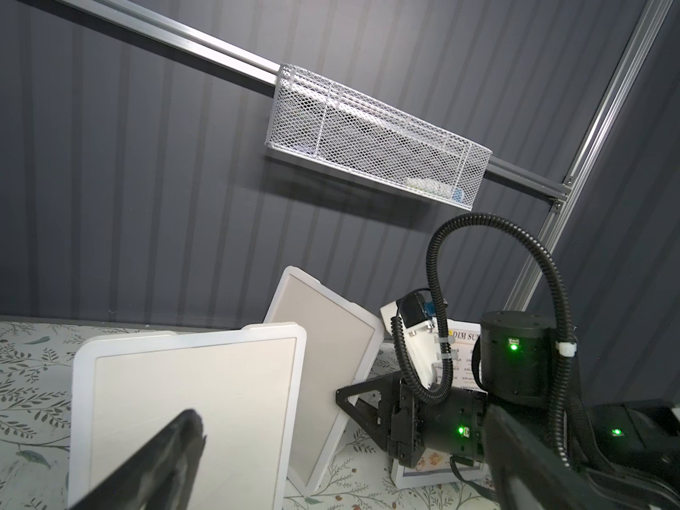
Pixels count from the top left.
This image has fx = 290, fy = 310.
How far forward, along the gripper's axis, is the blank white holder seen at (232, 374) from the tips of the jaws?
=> Roughly 10.6 centimeters ahead of the tips.
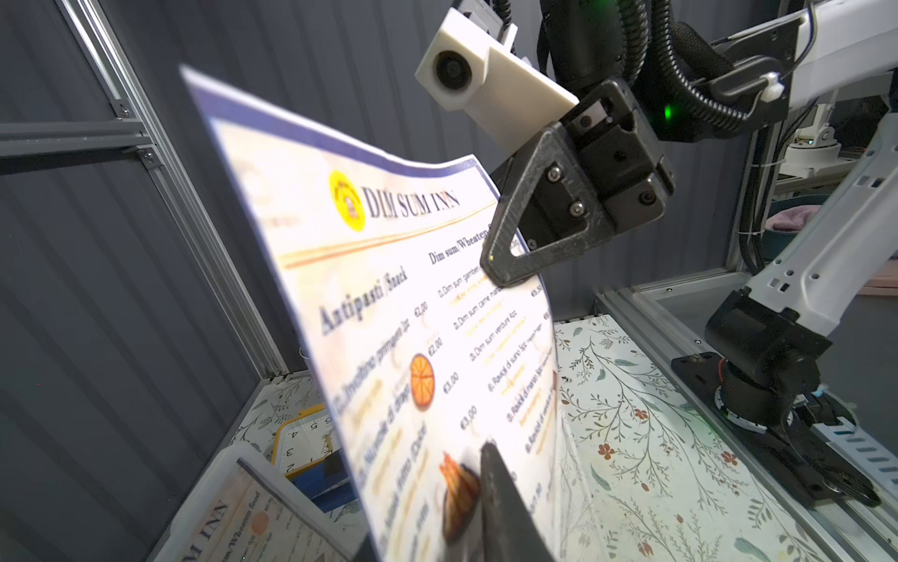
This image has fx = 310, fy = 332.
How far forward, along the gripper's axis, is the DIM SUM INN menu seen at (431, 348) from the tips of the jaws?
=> Roughly 1.7 centimeters ahead of the tips.
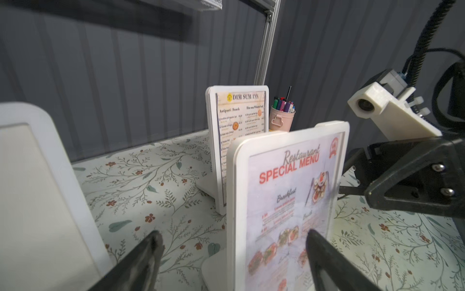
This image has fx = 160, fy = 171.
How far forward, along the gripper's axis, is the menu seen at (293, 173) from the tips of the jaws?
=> Roughly 5.3 centimeters ahead of the tips.
